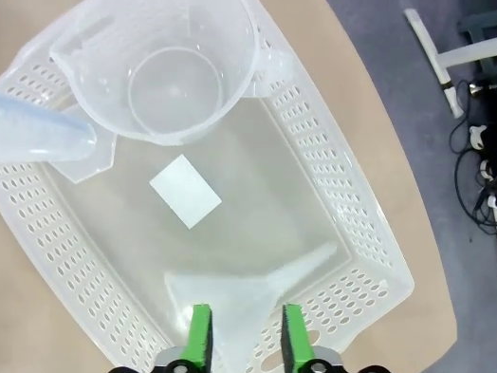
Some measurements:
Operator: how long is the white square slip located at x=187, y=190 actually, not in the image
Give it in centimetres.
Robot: I'd put the white square slip located at x=187, y=190 at 5.1 cm.
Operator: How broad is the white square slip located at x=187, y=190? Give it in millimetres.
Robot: Probably around 34 mm.
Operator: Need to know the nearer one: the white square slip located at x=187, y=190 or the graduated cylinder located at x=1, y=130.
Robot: the graduated cylinder
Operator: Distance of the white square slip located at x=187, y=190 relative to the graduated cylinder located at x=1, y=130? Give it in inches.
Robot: Somewhere around 6.7 in.
